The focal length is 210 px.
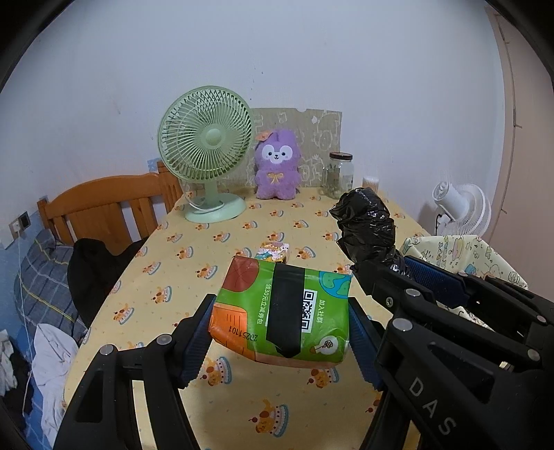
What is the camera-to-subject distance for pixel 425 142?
2.118 ft

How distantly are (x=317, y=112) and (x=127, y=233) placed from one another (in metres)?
0.874

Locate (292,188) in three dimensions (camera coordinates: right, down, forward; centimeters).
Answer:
(3.8, -16.0, 61.7)

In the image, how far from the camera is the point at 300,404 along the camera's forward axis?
168 mm

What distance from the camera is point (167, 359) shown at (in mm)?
63

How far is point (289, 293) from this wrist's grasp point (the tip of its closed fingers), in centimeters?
2.3

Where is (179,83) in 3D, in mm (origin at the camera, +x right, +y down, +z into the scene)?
(-322, -513, 491)

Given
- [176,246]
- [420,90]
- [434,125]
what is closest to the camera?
[176,246]

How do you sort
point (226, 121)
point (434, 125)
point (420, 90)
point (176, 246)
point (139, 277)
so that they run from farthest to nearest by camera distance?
point (434, 125) → point (420, 90) → point (176, 246) → point (226, 121) → point (139, 277)

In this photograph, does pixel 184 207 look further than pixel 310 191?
No

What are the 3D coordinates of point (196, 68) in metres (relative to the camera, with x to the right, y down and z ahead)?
(-0.264, -0.553, 0.473)

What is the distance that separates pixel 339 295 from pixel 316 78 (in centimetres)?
70.2

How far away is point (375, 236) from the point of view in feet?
0.401

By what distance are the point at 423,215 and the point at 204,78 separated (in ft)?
3.423

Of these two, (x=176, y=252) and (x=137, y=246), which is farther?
(x=137, y=246)

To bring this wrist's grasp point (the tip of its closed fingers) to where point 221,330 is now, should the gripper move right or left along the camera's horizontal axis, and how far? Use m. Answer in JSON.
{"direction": "left", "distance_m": 0.028}

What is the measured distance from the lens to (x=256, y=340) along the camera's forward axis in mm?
96

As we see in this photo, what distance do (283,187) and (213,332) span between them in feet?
1.802

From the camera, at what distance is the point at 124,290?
0.961 feet

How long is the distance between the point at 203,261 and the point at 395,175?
0.748m

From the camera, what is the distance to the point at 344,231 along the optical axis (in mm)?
142

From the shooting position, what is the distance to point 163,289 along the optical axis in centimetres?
30.8

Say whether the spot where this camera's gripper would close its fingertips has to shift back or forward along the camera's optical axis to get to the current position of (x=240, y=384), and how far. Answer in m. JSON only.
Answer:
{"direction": "forward", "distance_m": 0.058}

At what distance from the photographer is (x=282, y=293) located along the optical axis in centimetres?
11.0

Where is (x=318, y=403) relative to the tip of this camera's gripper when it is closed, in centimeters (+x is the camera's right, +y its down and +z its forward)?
(3.9, 12.8, 3.8)

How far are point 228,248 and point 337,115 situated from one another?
557mm

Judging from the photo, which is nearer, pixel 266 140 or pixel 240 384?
pixel 240 384
